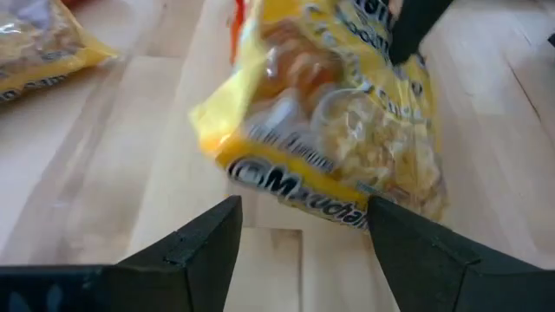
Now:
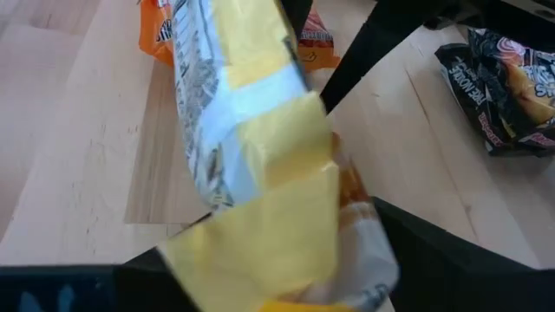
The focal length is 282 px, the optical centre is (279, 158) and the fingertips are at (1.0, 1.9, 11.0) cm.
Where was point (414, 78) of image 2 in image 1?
[518, 68]
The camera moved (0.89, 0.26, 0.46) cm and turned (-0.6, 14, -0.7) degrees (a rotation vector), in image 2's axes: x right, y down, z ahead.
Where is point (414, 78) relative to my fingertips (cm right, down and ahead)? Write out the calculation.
Same point in image 1: (518, 68)
Lens distortion: small
Without the rotation = (518, 68) rotated by (0.6, -14, 0.7) degrees = (420, 81)
Parallax in x = 420 - 414 = 6 px, too small to triangulate
Estimated depth ≈ 27.2 cm
Right of the camera ≈ 13.2 cm
Down from the camera ≈ -7.8 cm
Offset = (right, down, depth) - fingertips = (13.2, -7.8, 27.2) - (1.0, 1.9, 11.0) = (12.2, -9.7, 16.2) cm
Between the fingers? no
